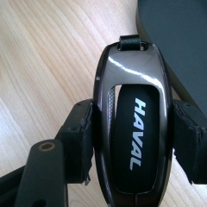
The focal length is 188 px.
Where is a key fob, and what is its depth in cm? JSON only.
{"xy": [132, 125], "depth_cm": 8.8}
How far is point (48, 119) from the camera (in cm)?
21.9
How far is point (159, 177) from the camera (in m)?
0.088
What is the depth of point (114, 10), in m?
0.233
